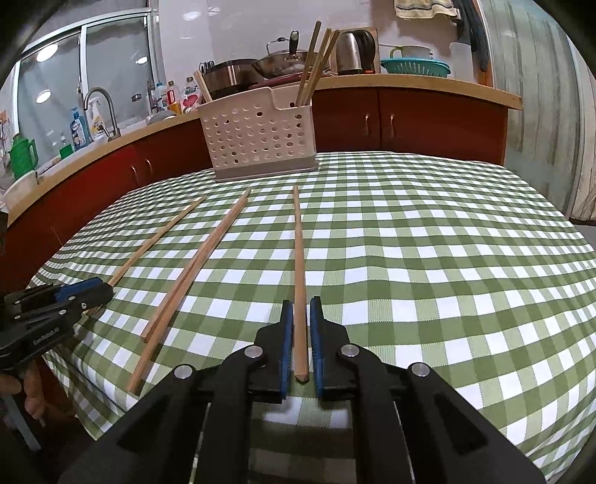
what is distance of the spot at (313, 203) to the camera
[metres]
Approximately 0.248 metres.
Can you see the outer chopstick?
Yes.
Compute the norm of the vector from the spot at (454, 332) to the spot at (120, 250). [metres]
Approximately 0.356 metres.
